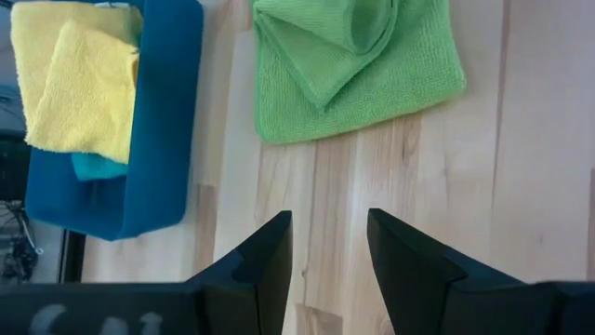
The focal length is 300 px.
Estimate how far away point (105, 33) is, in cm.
30.4
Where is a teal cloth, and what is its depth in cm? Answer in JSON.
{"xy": [99, 167], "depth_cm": 34.1}
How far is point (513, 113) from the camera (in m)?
0.18
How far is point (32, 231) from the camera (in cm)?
219.0
